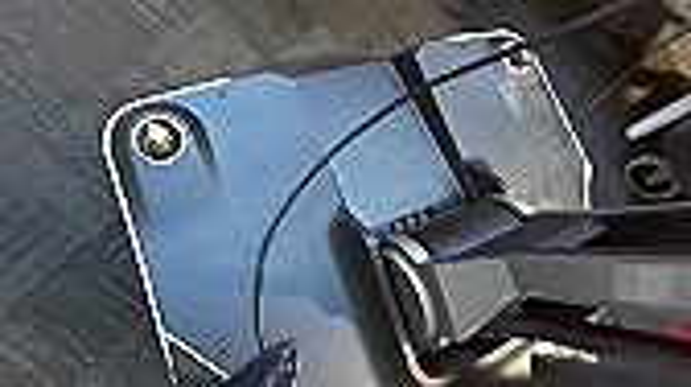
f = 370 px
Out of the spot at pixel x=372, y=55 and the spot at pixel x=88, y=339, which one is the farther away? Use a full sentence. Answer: Of the spot at pixel x=372, y=55 and the spot at pixel x=88, y=339, the more remote from the camera is the spot at pixel x=372, y=55.
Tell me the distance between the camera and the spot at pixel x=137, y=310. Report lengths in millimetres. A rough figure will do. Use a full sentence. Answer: The camera sees the spot at pixel x=137, y=310 at a depth of 620 millimeters.
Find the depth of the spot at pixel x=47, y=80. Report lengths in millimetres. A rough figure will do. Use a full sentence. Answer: The estimated depth of the spot at pixel x=47, y=80 from the camera is 624 millimeters.
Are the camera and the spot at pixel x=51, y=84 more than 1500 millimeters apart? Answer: No.
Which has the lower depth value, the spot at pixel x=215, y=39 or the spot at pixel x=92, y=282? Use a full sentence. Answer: Out of the spot at pixel x=215, y=39 and the spot at pixel x=92, y=282, closest to the camera is the spot at pixel x=92, y=282.
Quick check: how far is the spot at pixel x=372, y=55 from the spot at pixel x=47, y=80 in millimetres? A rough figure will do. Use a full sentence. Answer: In the real scene, the spot at pixel x=372, y=55 and the spot at pixel x=47, y=80 are separated by 623 millimeters, point to point.
